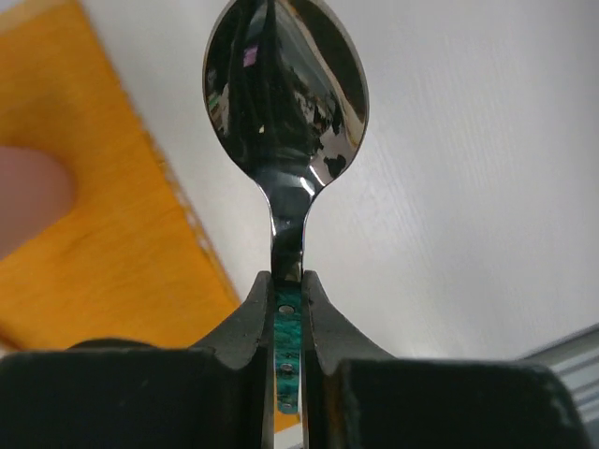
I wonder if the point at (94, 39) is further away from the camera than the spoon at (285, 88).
Yes

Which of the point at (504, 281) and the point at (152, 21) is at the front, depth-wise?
The point at (152, 21) sits closer.

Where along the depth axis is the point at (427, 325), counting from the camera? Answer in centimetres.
Its depth is about 35.5 centimetres.

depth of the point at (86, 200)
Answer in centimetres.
It's 28.9 centimetres away.

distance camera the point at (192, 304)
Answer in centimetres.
Around 32.3 centimetres.

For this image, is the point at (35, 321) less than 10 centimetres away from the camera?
No

